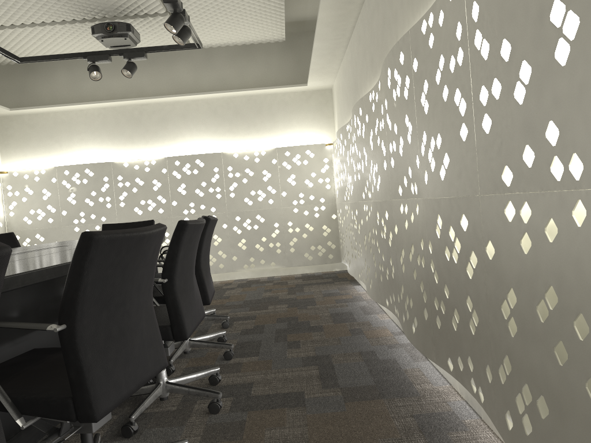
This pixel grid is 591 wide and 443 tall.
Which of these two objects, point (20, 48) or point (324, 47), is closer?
point (324, 47)

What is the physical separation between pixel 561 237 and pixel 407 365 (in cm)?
145

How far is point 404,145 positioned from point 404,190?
223 millimetres

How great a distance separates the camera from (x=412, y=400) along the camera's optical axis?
193 centimetres

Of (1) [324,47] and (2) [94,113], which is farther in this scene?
(2) [94,113]

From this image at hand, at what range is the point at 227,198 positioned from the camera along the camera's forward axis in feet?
18.2

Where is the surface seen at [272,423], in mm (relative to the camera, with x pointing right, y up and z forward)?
(-82, -725, 1841)

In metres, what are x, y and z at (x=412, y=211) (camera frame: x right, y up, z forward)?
(0.51, 0.04, 2.25)

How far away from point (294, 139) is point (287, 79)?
67 centimetres

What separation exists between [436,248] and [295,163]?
3.80 metres

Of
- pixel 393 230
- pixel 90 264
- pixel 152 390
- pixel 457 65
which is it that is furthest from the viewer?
pixel 393 230

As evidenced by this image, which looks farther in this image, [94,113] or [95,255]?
[94,113]

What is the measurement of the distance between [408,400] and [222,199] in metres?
3.91

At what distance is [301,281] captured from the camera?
5179 millimetres

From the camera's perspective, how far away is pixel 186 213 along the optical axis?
568 cm

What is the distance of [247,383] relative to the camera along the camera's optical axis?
228 cm

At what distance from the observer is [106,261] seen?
1237 mm

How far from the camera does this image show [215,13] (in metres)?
4.44

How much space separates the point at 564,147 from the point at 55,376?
131 cm

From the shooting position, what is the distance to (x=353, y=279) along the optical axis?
500 centimetres

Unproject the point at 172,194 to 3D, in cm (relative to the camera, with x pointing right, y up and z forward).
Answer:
(-133, 29, 553)

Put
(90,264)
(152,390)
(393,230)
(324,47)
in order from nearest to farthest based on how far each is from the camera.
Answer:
(90,264) → (152,390) → (393,230) → (324,47)

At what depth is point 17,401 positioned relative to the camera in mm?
1216
